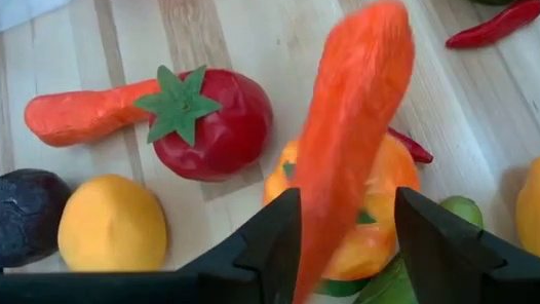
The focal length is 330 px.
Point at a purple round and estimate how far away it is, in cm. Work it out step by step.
Position in the image: (22, 216)
Opposite edges: (28, 168), (28, 263)
Apparent span = 263 - 168 = 95 px
True span: about 6.3 cm
Distance = focal length * true span / apparent span = 330 * 6.3 / 95 = 21.9 cm
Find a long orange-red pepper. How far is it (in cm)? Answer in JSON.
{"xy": [355, 114], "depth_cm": 12.6}
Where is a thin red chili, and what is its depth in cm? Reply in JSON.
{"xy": [495, 23], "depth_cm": 19.1}
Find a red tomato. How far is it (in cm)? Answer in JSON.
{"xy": [216, 128], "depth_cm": 17.1}
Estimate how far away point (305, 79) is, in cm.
22.6
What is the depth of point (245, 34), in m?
0.244
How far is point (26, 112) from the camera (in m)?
0.233
